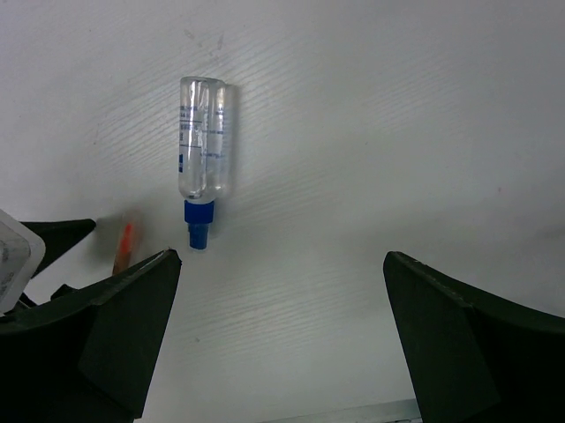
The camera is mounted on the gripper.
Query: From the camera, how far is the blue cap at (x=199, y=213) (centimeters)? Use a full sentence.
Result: The range from the camera to the blue cap at (x=199, y=213) is 26.2 cm.
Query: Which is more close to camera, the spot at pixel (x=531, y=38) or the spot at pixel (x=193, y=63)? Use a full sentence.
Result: Between the spot at pixel (x=531, y=38) and the spot at pixel (x=193, y=63), the one more in the foreground is the spot at pixel (x=531, y=38).
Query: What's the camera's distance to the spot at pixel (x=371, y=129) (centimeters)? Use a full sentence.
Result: Seen from the camera, the spot at pixel (x=371, y=129) lies at a depth of 24.3 cm.
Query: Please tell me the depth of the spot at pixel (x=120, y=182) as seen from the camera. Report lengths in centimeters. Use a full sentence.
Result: The depth of the spot at pixel (x=120, y=182) is 30.1 cm.
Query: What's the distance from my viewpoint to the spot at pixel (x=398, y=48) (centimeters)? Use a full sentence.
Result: The camera depth at the spot at pixel (x=398, y=48) is 22.9 cm.
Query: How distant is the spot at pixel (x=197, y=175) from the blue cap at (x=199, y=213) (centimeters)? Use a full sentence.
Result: The actual distance between the blue cap at (x=199, y=213) and the spot at pixel (x=197, y=175) is close to 2.9 cm.
